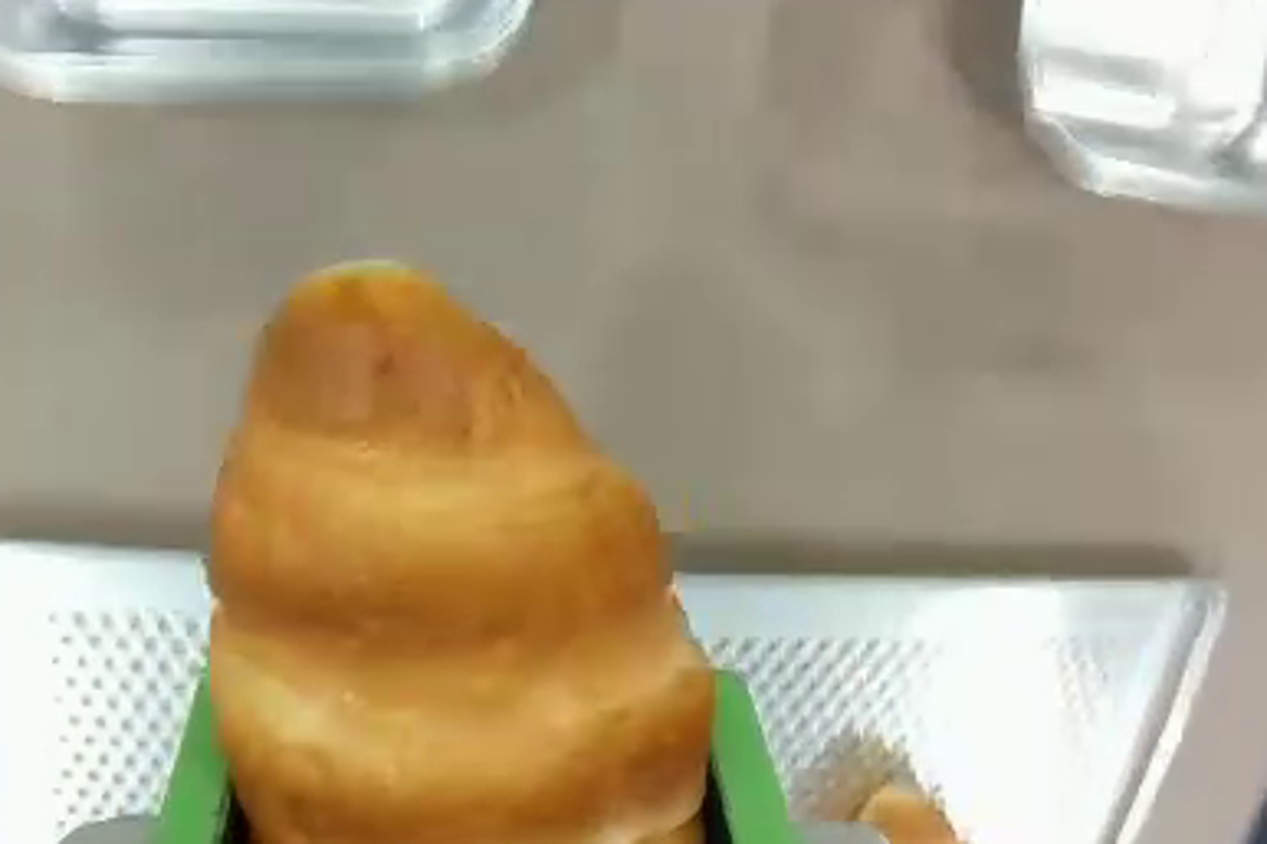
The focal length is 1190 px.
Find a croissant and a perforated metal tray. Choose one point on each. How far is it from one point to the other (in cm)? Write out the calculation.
Croissant: pixel (461, 688), depth ≈ 10.5 cm
Perforated metal tray: pixel (1032, 701), depth ≈ 35.9 cm
Offset in the image plane ≈ 20.2 cm
Depth offset = 35.9 - 10.5 = 25.4 cm
Distance = √(offset in the image plane² + depth offset²) = √(20.2² + 25.4²) = 32.5 cm
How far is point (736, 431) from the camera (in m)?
0.320
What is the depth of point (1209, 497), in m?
0.340
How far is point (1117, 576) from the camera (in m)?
0.346
